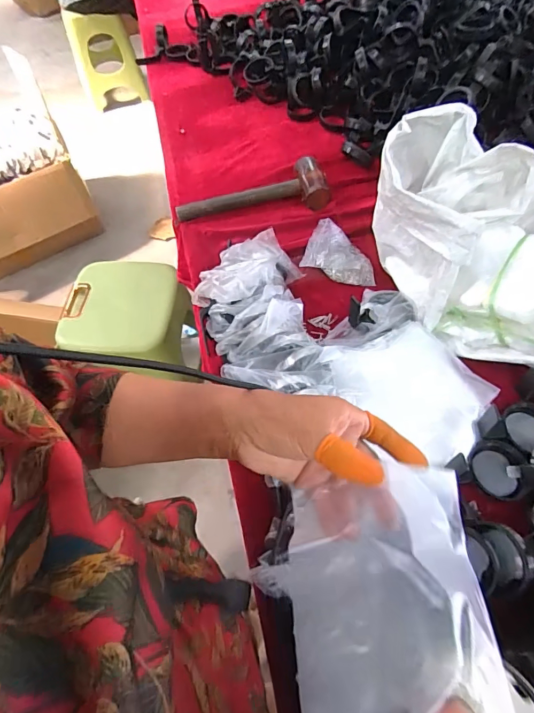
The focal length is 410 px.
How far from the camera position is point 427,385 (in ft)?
1.889

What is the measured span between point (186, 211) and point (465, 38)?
688 mm

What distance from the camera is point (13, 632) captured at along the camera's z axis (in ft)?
0.578

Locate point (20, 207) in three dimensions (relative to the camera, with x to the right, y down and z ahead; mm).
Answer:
(-913, -551, 1486)

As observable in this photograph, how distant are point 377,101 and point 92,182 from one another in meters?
1.614

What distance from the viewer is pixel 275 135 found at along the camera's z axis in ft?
3.045

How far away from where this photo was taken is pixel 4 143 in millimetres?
1522

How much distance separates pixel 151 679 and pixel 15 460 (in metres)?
0.127

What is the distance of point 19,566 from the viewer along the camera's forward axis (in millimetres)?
182

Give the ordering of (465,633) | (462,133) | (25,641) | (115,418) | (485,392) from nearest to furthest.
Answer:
(25,641)
(465,633)
(115,418)
(485,392)
(462,133)

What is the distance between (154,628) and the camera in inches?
8.42

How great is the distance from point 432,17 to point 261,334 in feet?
2.921

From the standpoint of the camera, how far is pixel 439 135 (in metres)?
0.652

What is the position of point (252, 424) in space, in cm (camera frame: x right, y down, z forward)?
(-1.1, 5.0, 30.7)

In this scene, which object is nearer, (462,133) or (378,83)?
(462,133)

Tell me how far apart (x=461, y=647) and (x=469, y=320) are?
44.4cm

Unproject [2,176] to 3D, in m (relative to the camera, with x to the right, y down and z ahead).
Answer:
(-0.977, -0.664, 1.477)

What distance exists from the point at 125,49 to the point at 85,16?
0.743 ft

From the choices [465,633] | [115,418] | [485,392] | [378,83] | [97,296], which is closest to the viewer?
[465,633]

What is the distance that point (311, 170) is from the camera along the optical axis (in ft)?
2.523

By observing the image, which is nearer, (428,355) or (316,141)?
(428,355)

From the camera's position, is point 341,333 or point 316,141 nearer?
point 341,333

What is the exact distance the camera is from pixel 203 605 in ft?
1.090
